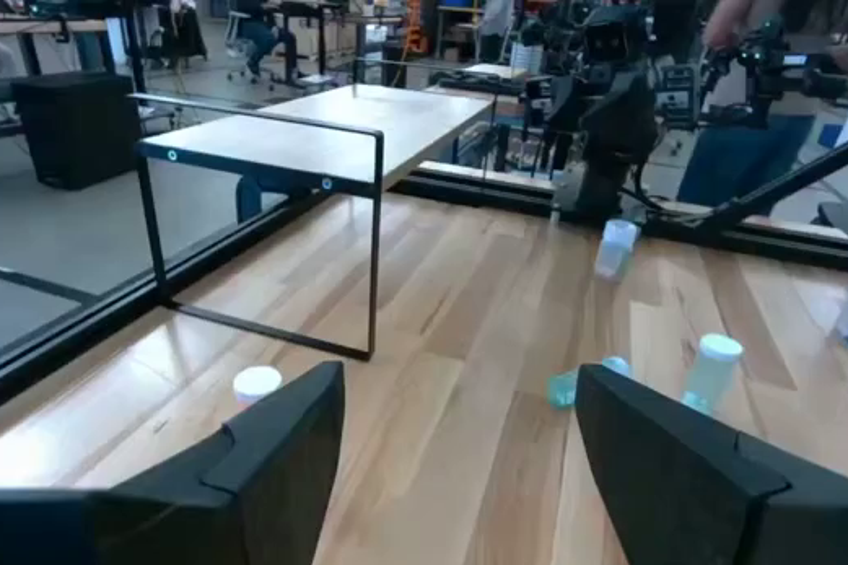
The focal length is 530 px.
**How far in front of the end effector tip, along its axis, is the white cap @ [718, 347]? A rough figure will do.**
Looks like 9 in.

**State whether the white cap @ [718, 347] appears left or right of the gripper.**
From what I can see, right.

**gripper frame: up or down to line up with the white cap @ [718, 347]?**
Move the gripper down.

